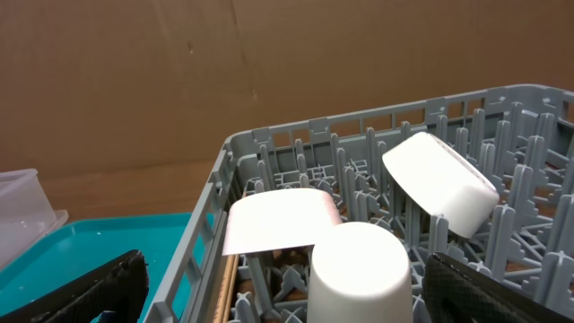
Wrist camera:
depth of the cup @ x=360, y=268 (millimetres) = 162
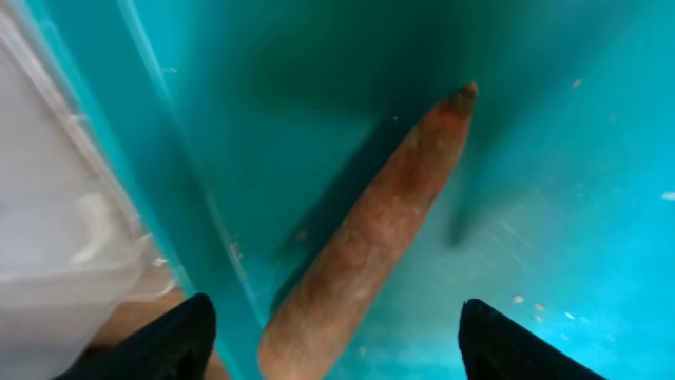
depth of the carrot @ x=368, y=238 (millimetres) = 89
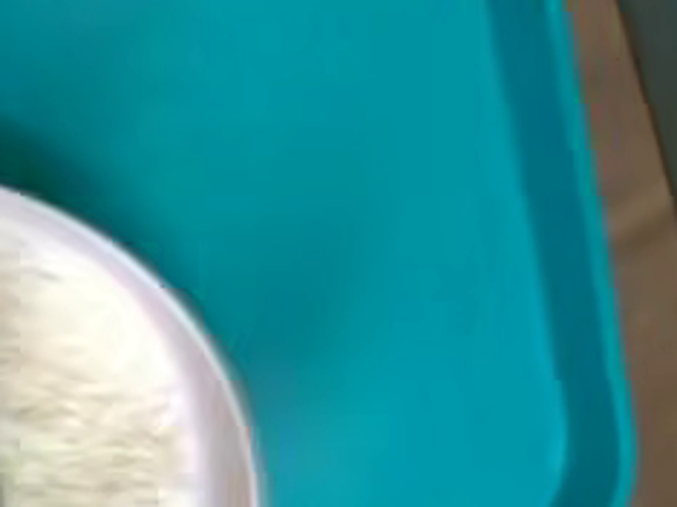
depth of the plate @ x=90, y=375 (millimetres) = 233
